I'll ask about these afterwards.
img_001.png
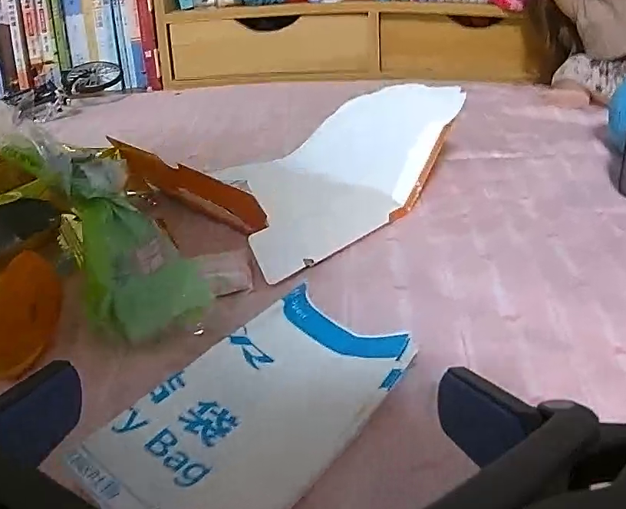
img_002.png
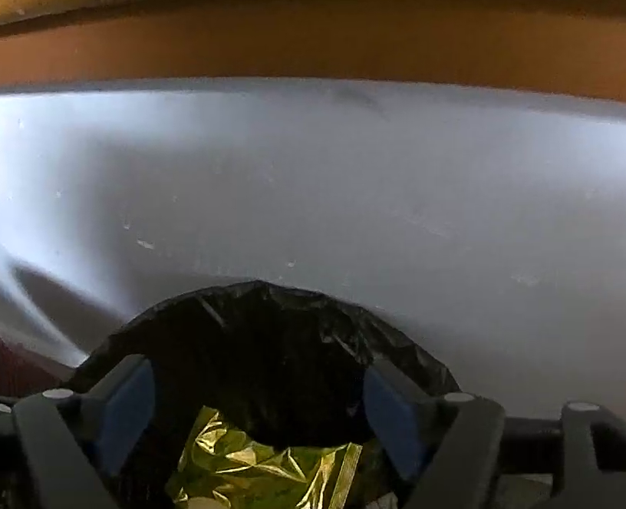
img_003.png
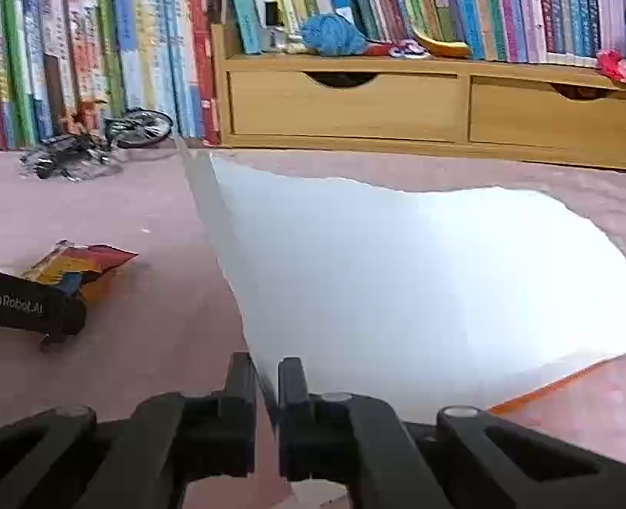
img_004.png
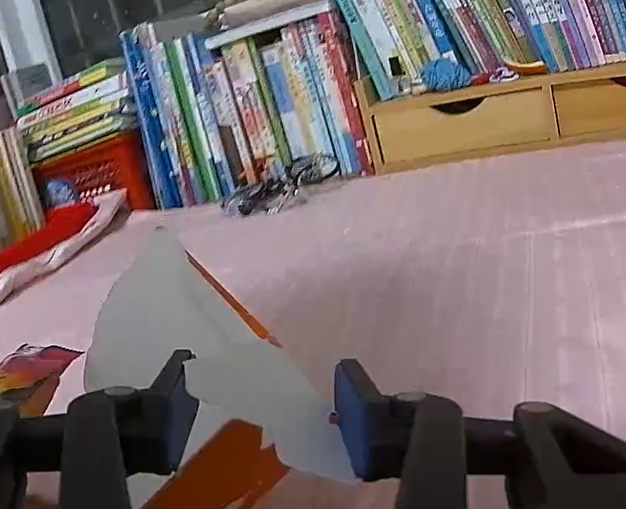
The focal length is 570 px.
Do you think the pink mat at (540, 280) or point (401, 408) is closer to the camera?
Point (401, 408)
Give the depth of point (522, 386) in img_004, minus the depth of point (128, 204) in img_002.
-2.8 inches
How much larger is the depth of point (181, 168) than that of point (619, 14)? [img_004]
10.2 inches
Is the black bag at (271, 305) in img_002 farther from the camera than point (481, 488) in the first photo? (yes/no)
Yes
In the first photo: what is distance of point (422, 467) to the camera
6.4 inches
